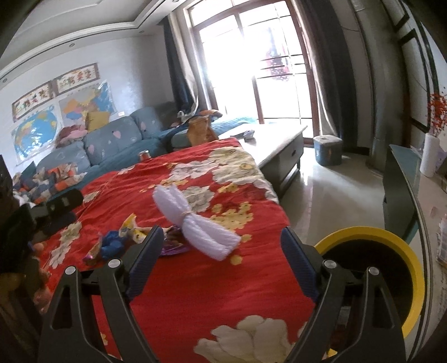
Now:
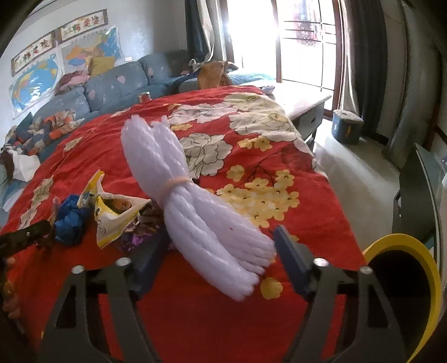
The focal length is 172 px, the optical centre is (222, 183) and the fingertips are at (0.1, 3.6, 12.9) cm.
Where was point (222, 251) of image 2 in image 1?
[211, 238]
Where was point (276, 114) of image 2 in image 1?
[245, 164]
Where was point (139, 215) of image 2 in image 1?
[166, 234]
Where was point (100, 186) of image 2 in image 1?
[134, 223]
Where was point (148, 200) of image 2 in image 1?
[168, 227]
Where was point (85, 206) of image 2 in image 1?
[124, 236]
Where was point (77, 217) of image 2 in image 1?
[119, 242]
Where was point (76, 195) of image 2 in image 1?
[114, 231]
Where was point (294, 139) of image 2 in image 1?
[254, 181]
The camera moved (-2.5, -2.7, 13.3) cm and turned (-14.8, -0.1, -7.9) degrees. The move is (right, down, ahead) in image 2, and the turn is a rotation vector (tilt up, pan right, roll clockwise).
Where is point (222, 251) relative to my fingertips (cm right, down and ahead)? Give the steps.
Match in image 1: (211, 238)
Lens distortion: small
With the camera's turn undone = (211, 238) rotated by (14.8, 0.1, 7.9) degrees = (208, 190)
Disparity in y = 190 - 251 = -61 px
Pixels from centre = 190 - 183 = 7 px
Depth = (focal length * move down - pixels from centre * move ahead) / disparity = (172 * (-2.7) - 7 * 13.3) / (-61) = (-464.4 - 93.1) / (-61) = -557.5 / (-61) = 9.1 cm
Right of the camera ~ 0.0 cm
Down from the camera ~ 3.8 cm
Offset = (right, down, depth) - fingertips = (0.0, 3.8, 9.1) - (0.1, 3.6, 12.9) = (-0.1, 0.2, -3.8) cm
Is that point where the fingertips would close? maybe
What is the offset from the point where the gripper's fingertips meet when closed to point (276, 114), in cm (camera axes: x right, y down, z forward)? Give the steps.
Match in image 1: (245, 164)
Lens distortion: too large to triangulate
Estimated depth ~ 29.5 cm
Right of the camera ~ 10.3 cm
Down from the camera ~ -13.1 cm
Offset = (right, down, depth) - fingertips = (10.3, -13.1, 29.5) - (0.1, 3.6, 12.9) = (10.2, -16.7, 16.6) cm
Is that point where the fingertips would close? no
